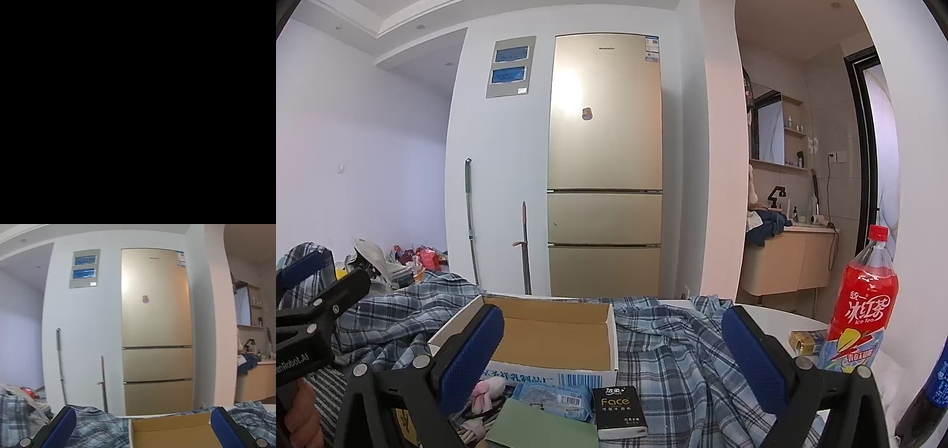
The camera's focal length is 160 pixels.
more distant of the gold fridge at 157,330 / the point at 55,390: the point at 55,390
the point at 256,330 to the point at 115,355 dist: 1.8 meters
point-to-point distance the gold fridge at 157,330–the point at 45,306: 1.3 meters
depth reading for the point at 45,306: 1.6 meters
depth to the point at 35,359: 3.1 meters
